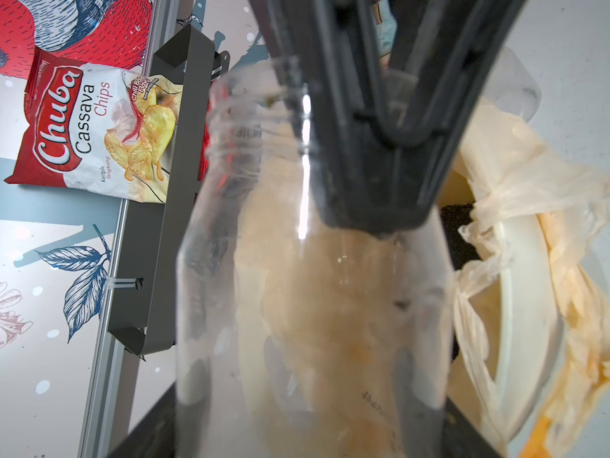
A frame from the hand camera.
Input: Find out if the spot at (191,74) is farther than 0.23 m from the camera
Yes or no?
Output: Yes.
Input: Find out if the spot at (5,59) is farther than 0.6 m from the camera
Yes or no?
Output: No.
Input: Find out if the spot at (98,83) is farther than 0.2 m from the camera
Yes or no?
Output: Yes.
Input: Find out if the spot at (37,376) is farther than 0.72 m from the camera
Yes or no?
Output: No.
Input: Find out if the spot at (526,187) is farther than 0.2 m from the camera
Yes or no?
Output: No.
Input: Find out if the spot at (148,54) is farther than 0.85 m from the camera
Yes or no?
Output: No.
